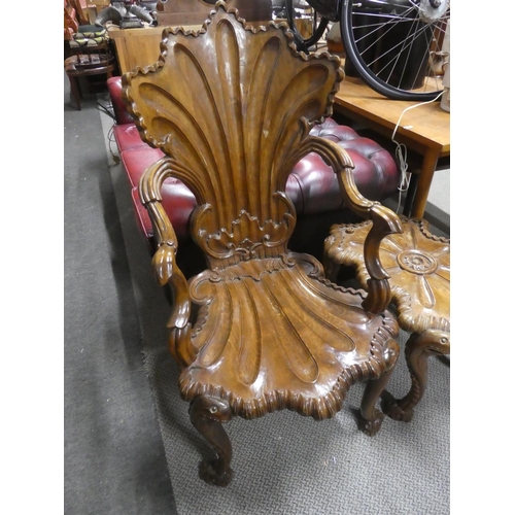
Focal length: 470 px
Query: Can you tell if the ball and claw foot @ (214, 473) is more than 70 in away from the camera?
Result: No
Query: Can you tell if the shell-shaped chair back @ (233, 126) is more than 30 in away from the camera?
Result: Yes
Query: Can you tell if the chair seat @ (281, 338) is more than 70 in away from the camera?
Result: No
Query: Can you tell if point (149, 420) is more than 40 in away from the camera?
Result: Yes
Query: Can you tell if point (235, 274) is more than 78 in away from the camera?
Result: No
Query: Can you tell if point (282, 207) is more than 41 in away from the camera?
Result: Yes
